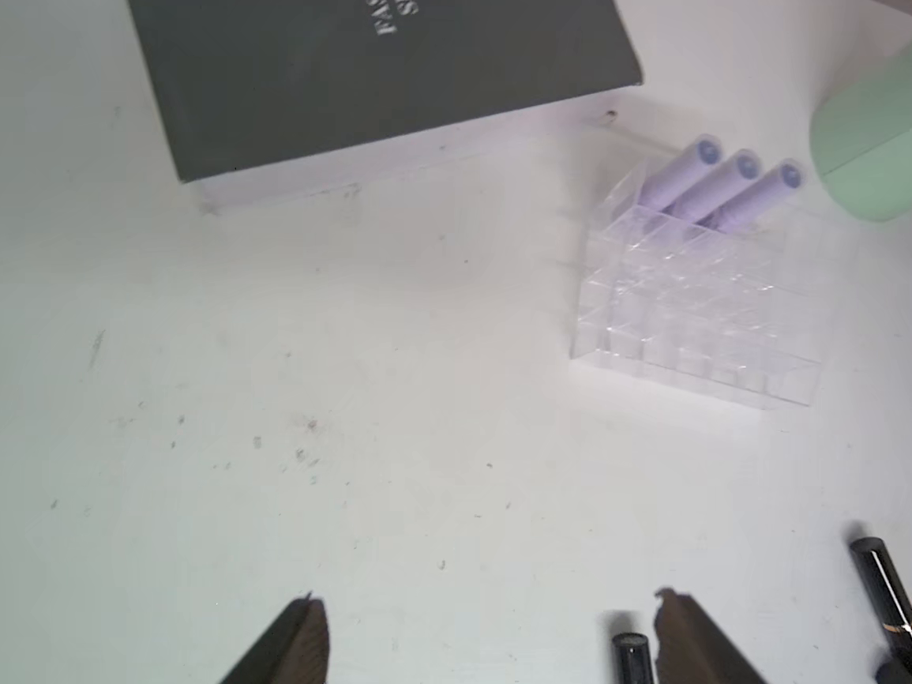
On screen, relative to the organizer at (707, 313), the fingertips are lower.
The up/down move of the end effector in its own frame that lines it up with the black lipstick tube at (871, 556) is 0.194 meters down.
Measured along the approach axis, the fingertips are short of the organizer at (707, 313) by 0.261 meters.
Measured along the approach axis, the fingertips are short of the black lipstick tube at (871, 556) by 0.180 meters.
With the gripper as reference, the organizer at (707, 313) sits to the right.
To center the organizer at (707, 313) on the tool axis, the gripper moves 0.144 meters right and 0.070 meters down.
